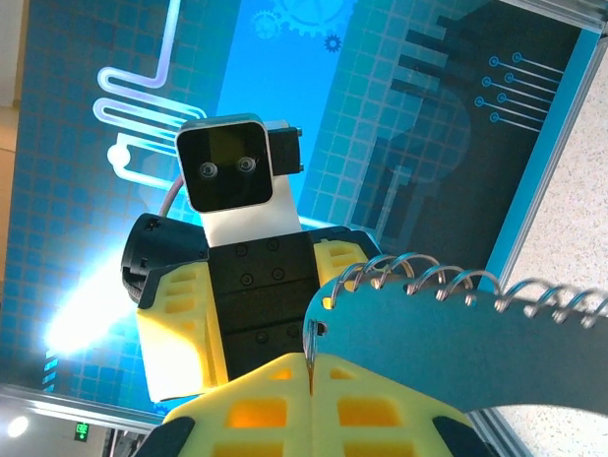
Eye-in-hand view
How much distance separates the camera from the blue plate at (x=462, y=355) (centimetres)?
14.2 centimetres
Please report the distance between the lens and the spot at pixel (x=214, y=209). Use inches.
7.4 inches
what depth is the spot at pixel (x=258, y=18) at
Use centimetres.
67.1 centimetres
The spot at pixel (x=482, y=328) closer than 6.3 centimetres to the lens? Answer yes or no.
no
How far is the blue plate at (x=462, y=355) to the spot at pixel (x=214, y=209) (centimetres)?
12.6 centimetres
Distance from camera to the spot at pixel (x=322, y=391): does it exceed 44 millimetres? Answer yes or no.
yes
